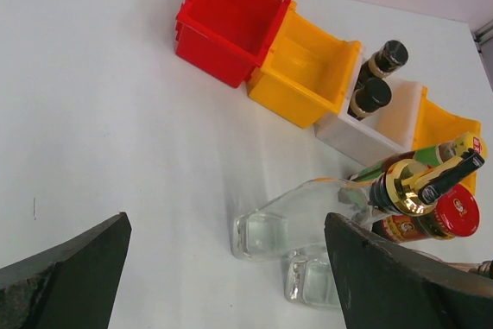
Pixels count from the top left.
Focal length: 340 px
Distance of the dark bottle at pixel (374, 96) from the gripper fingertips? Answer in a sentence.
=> The straight-line distance between the gripper tips and the dark bottle at pixel (374, 96) is 36.8 centimeters.
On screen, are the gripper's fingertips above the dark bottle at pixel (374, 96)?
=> No.
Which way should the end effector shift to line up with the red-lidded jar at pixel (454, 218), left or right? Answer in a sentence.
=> Relative to the end effector, the red-lidded jar at pixel (454, 218) falls on the right.
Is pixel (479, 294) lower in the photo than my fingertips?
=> Yes.
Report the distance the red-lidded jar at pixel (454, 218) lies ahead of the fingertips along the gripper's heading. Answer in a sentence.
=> The forward distance from the fingertips along the approach axis to the red-lidded jar at pixel (454, 218) is 12.7 centimeters.
